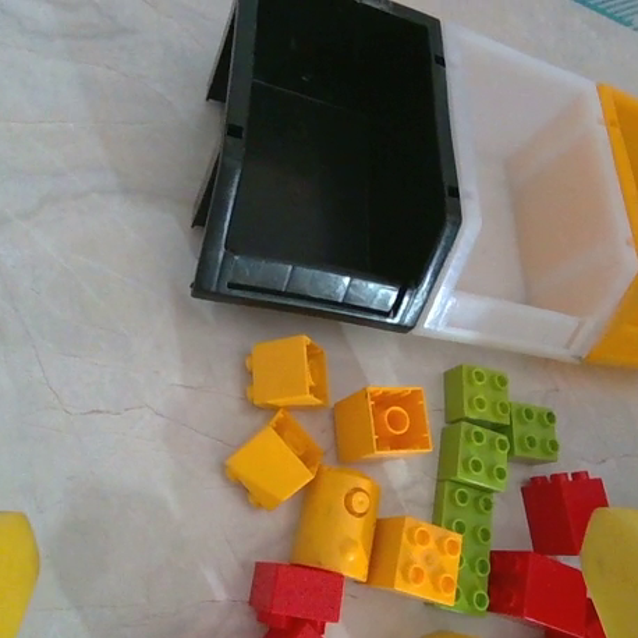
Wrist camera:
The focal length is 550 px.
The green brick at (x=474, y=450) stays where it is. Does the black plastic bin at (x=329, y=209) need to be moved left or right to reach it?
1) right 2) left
1
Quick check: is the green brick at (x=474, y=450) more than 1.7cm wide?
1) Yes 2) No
1
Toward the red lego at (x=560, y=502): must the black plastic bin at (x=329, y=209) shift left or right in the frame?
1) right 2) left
1
